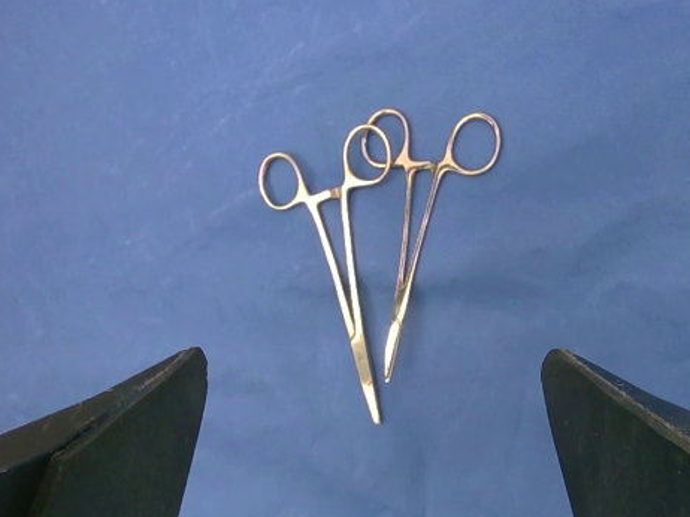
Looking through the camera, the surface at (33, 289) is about 13.9 inches away.
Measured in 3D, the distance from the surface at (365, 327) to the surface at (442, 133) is 3.8 inches.
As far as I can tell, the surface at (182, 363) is 5.3 inches from the camera.
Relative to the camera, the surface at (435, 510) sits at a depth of 10.5 inches.
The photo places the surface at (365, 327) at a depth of 11.0 inches.
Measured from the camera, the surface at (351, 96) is 11.3 inches away.
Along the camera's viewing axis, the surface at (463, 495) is 10.3 inches out.
